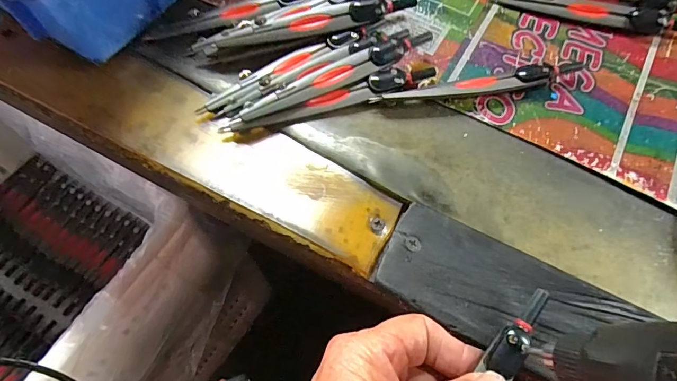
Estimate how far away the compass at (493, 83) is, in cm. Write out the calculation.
Edges: (397, 99), (584, 63)
True span ≈ 11.4 cm
Span in pixels = √((584 − 397)² + (99 − 63)²) = 190 px
Focal length ≈ 420 px
Distance = focal length × true span / span in pixels = 420 × 11.4 / 190 = 25.2 cm
